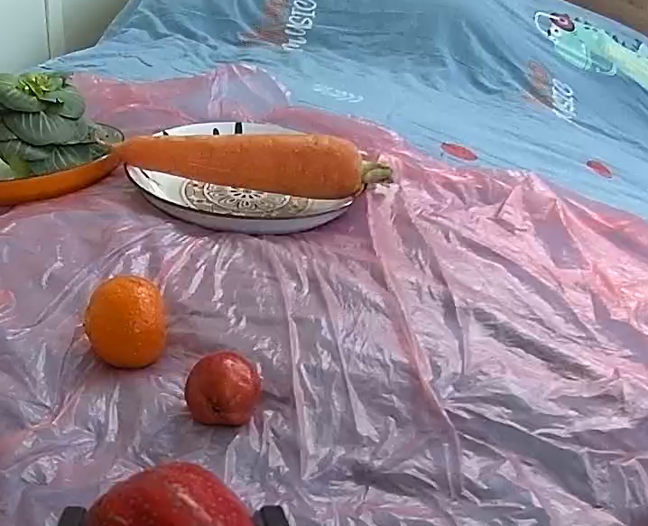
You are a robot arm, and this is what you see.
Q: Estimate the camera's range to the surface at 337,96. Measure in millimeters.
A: 719
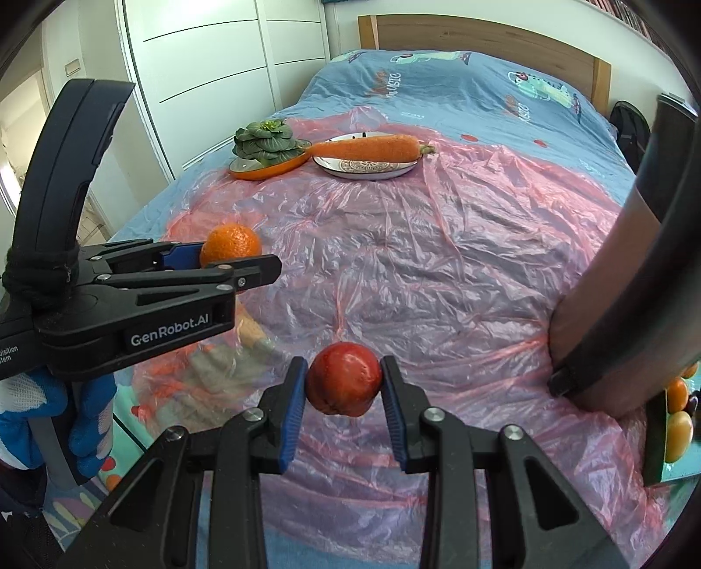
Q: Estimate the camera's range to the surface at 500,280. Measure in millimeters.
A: 222
